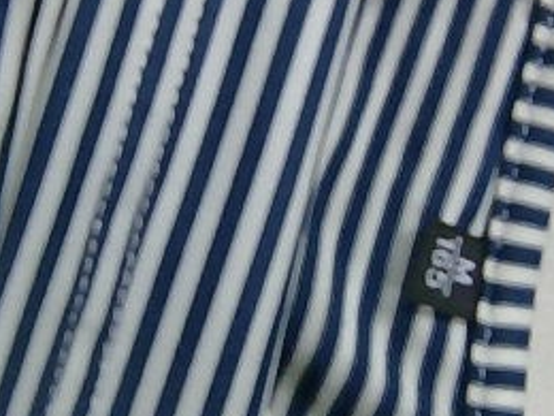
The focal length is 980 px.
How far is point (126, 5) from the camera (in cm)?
13.7
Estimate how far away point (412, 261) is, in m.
0.159
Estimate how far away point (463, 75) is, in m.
0.163
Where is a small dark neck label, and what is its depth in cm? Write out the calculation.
Pixel: (444, 280)
Opposite edges: (436, 309), (458, 228)
Span in the image = sqrt((458 - 436)^2 + (309 - 228)^2) = 84 px
Physical span ≈ 1.4 cm
Depth = focal length * physical span / span in the image = 980 * 1.4 / 84 = 16.3 cm
